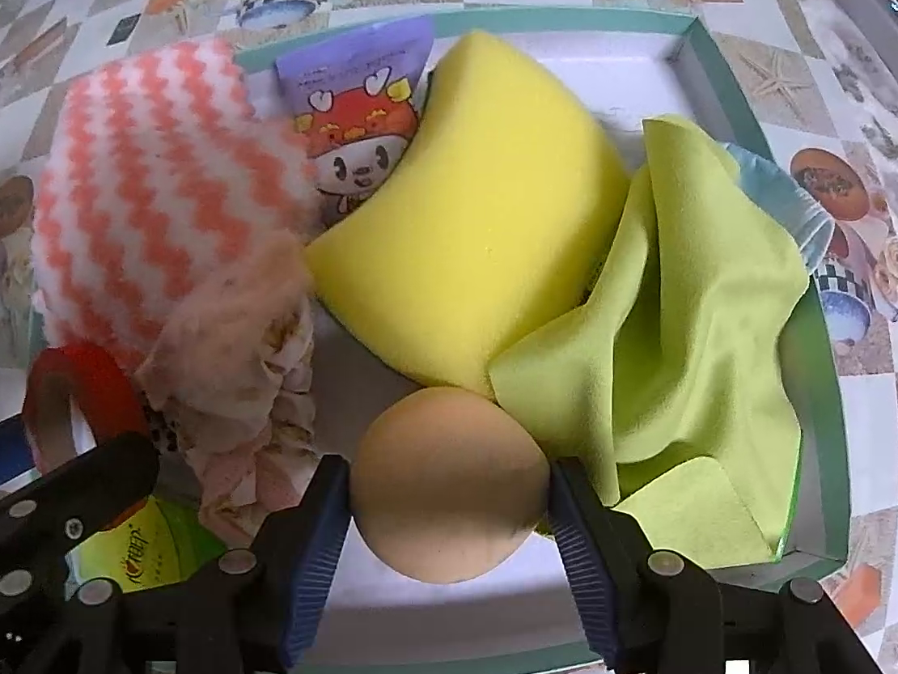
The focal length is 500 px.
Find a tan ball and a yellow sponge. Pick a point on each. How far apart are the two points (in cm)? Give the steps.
Tan ball: pixel (449, 483), depth ≈ 10.9 cm
Yellow sponge: pixel (489, 231), depth ≈ 12.3 cm
Difference in the image plane ≈ 6.0 cm
Depth difference = 12.3 − 10.9 = 1.4 cm
Straight-line distance = √(difference in the image plane² + depth difference²) = √(6.0² + 1.4²) = 6.2 cm
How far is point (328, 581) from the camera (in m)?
0.092
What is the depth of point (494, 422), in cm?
11.5
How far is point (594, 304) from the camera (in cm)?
11.5
